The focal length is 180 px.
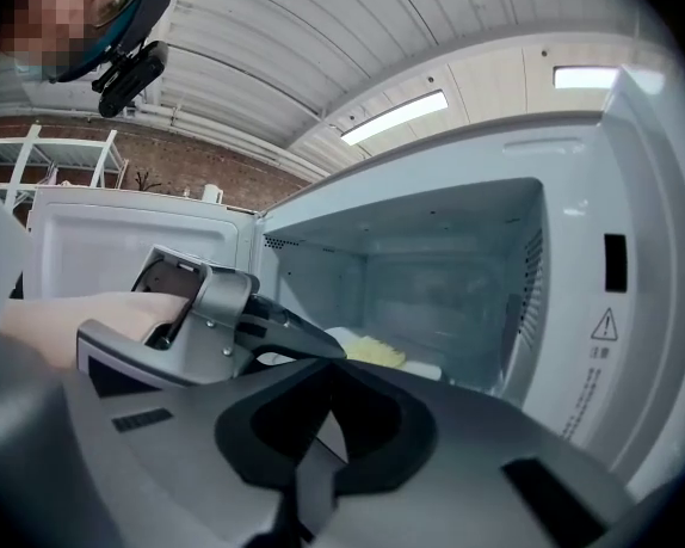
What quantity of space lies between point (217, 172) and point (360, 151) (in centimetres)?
200.0

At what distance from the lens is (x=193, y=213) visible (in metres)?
0.168

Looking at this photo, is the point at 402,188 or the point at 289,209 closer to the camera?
the point at 402,188

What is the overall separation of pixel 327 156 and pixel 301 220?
2.963 m

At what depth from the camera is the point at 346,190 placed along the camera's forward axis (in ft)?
0.408

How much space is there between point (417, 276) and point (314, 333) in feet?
0.847

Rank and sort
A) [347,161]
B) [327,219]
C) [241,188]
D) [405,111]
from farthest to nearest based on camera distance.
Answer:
1. [347,161]
2. [241,188]
3. [405,111]
4. [327,219]

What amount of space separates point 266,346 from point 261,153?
2.575 meters

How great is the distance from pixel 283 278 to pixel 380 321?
234 millimetres

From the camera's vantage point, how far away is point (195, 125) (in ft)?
4.070

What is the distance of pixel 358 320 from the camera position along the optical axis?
16.03 inches

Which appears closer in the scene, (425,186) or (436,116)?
(425,186)

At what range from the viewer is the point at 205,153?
5.235 feet

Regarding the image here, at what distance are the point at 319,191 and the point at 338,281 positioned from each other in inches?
9.04

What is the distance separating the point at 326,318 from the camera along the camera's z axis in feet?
1.125

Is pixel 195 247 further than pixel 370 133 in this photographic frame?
No

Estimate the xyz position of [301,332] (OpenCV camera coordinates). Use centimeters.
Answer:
(-3.2, 4.6, 13.4)

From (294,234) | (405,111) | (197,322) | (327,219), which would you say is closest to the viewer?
(197,322)

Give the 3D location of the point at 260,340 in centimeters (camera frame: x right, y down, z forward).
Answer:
(-5.4, 4.5, 10.9)

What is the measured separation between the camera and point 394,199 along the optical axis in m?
0.106

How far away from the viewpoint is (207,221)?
7.11 inches

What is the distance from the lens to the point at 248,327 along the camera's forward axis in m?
0.109

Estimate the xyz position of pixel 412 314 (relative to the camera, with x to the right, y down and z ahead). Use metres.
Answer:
(0.138, 0.080, 0.341)
